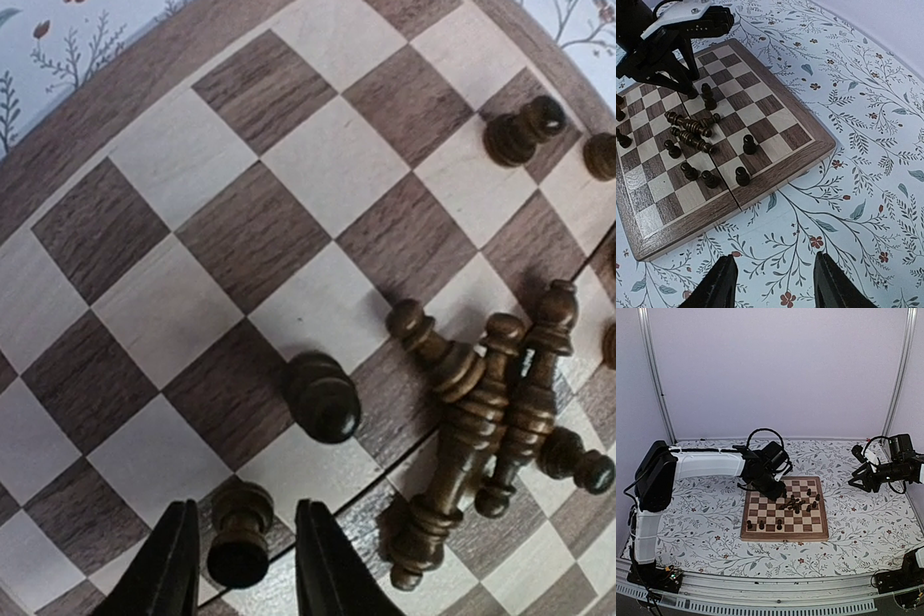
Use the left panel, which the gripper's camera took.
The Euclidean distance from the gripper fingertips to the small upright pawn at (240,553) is 10 mm.
